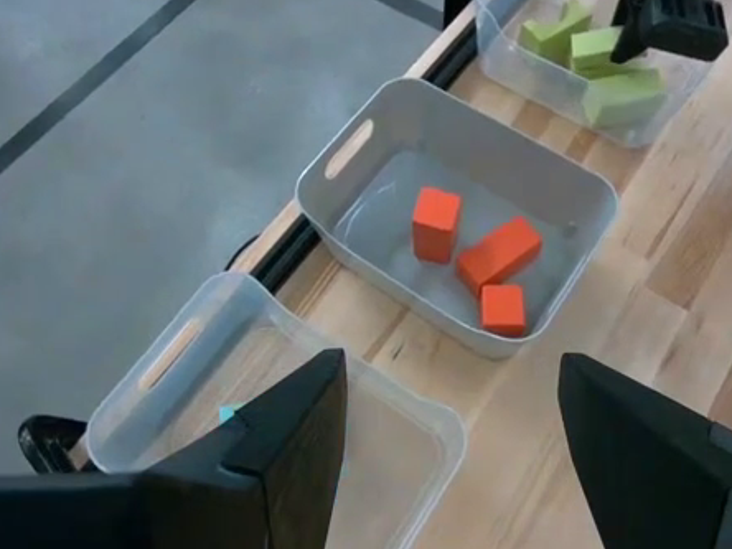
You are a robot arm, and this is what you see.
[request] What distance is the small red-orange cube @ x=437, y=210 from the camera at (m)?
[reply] Roughly 0.376 metres.
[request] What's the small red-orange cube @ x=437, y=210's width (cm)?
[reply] Roughly 3.2 centimetres.
